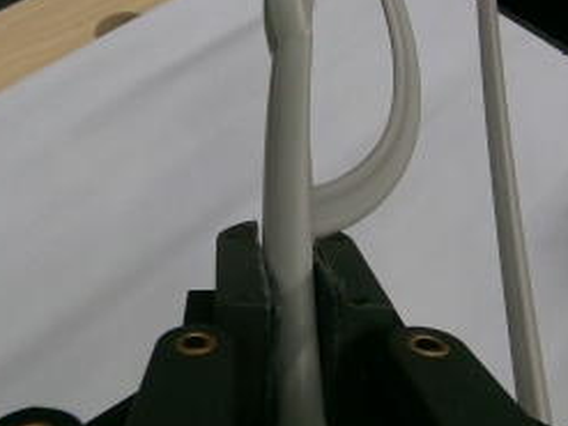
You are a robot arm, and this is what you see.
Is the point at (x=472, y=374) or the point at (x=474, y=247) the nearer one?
It looks like the point at (x=472, y=374) is nearer.
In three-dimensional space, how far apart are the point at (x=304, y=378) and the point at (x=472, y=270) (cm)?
Approximately 27.4 cm.
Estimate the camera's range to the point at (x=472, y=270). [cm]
32.4 cm.
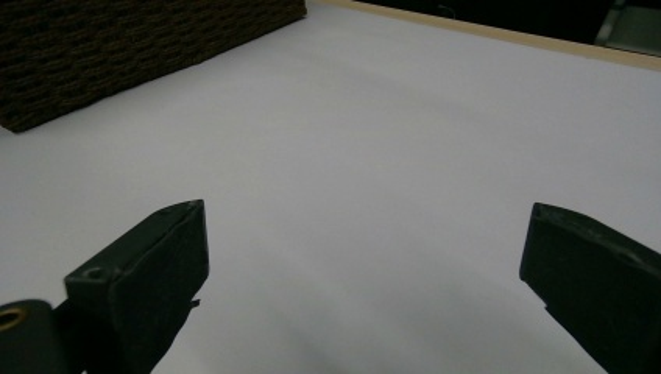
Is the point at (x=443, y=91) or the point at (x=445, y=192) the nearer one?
It looks like the point at (x=445, y=192) is nearer.
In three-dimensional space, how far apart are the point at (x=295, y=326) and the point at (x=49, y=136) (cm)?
Approximately 31.2 cm.
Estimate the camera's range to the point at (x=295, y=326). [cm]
16.9 cm.
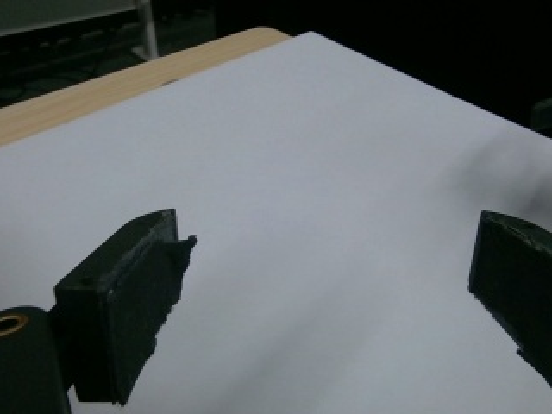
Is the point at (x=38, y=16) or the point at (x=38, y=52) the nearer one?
It looks like the point at (x=38, y=16) is nearer.
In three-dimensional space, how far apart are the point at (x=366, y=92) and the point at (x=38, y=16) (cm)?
Approximately 161.7 cm.
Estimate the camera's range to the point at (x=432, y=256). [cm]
31.0 cm.
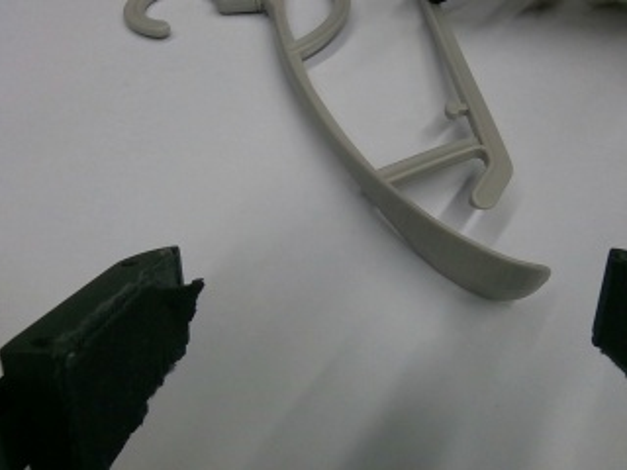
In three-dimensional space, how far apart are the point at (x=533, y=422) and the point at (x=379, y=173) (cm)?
Approximately 10.9 cm.
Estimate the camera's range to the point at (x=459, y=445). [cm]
13.3 cm.
